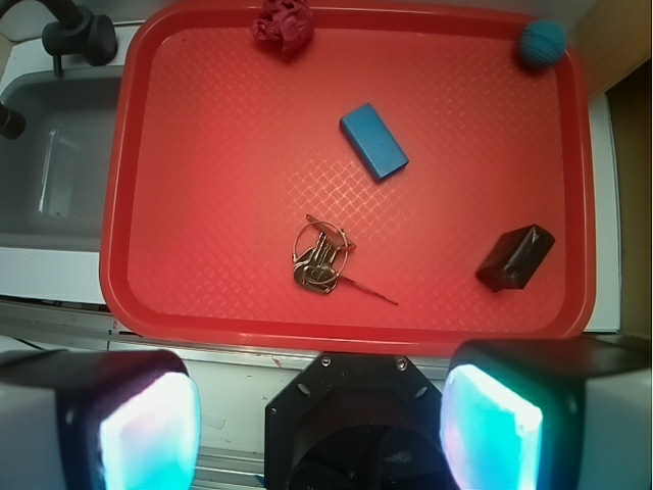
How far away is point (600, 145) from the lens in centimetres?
29.0

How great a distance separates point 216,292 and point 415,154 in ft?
0.696

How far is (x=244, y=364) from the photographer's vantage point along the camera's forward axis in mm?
287

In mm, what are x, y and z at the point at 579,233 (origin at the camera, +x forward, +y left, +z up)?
(273, -230, 14)

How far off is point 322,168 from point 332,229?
54 millimetres

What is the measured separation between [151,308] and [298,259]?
0.137 meters

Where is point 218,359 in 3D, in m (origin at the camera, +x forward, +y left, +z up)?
(0.287, 0.078, -0.094)

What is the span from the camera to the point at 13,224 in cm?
31.8

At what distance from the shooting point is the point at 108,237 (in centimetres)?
28.6

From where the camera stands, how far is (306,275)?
0.284 meters

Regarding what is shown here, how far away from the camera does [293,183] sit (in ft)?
0.975

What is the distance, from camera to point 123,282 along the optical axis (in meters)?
0.292

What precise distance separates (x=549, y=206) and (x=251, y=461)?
0.341 meters

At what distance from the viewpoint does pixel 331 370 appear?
0.263m

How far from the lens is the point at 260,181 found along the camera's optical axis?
0.298 meters

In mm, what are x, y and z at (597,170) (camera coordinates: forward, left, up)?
(288, -265, 73)

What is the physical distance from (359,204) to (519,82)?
19.5 centimetres

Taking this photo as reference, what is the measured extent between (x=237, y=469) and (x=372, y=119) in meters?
0.320
